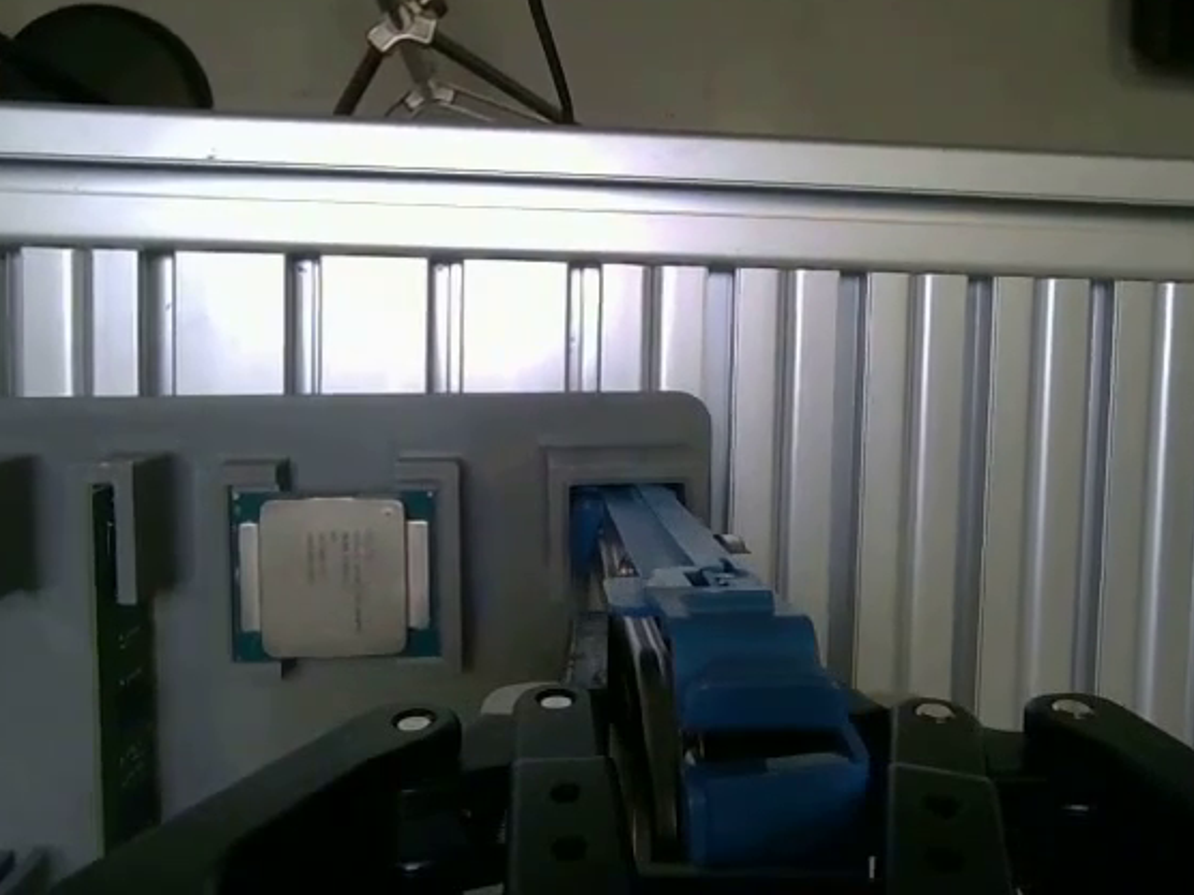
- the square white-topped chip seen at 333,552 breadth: 3.7cm.
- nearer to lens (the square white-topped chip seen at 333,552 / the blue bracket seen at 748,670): The blue bracket.
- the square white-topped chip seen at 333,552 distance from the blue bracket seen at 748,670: 14.4cm.
